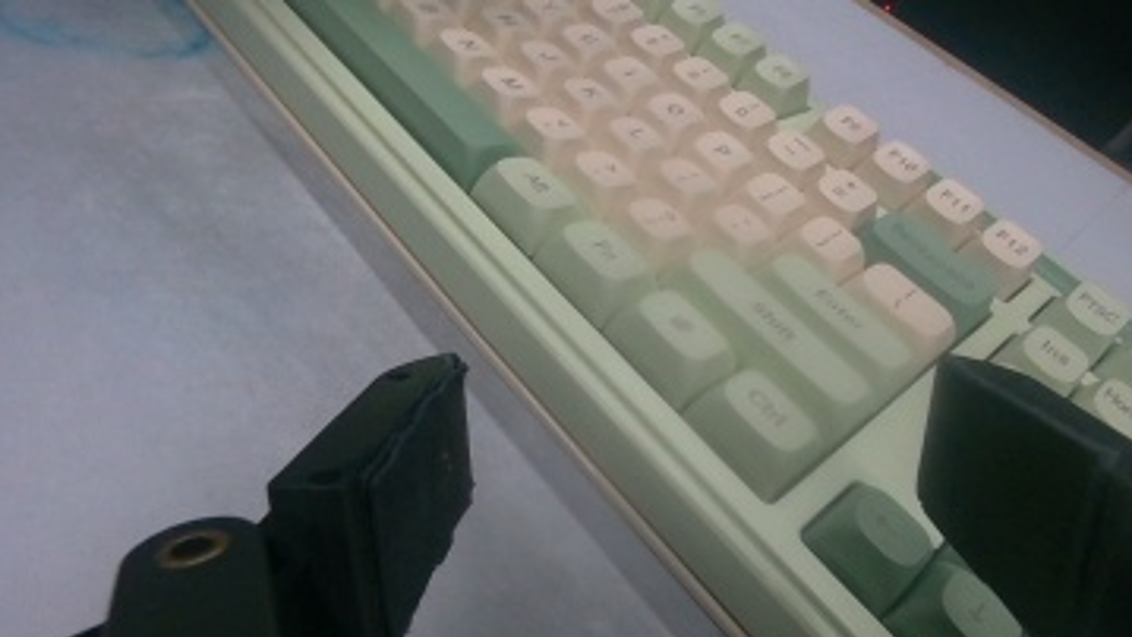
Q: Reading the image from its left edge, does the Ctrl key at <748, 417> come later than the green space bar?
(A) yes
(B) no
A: (A)
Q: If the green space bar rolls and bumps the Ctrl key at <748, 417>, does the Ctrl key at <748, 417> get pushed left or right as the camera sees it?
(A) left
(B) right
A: (B)
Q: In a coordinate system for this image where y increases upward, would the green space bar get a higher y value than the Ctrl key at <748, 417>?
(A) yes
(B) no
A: (A)
